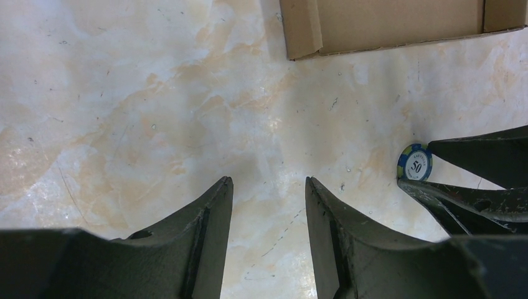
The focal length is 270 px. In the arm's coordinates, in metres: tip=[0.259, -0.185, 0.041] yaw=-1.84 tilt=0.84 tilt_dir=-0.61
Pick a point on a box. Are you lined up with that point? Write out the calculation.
Box: pixel (330, 26)
Going straight down, the gripper lands at: (252, 174)
Gap right in the image ≈ 0.053 m
Gap up in the image ≈ 0.100 m
Image right, in the arm's axes = (cos(yaw), sin(yaw)) = (cos(-1.84), sin(-1.84)) = (-0.266, -0.964)
Image up, in the arm's axes = (-sin(yaw), cos(yaw)) = (0.964, -0.266)
Move = gap right × image right + gap up × image up = 0.053 × (-0.266, -0.964) + 0.100 × (0.964, -0.266) = (0.082, -0.078) m
New position = tip + move = (0.259, -0.185) + (0.082, -0.078) = (0.341, -0.263) m
Length of the move = √(0.082² + (-0.078)²) = 0.113 m
Lined up (within 0.02 m)? 0.113 ≥ 0.02, so no
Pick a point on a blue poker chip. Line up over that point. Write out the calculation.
Blue poker chip: pixel (414, 162)
Going straight down, the gripper lands at: (252, 174)
Gap right in the image ≈ 0.146 m
Gap up in the image ≈ 0.002 m
Image right, in the arm's axes = (cos(yaw), sin(yaw)) = (cos(-1.84), sin(-1.84)) = (-0.266, -0.964)
Image up, in the arm's axes = (-sin(yaw), cos(yaw)) = (0.964, -0.266)
Move = gap right × image right + gap up × image up = 0.146 × (-0.266, -0.964) + 0.002 × (0.964, -0.266) = (-0.037, -0.141) m
New position = tip + move = (0.259, -0.185) + (-0.037, -0.141) = (0.222, -0.326) m
Length of the move = √((-0.037)² + (-0.141)²) = 0.146 m
Already lined up (within 0.02 m)? 0.146 ≥ 0.02, so no
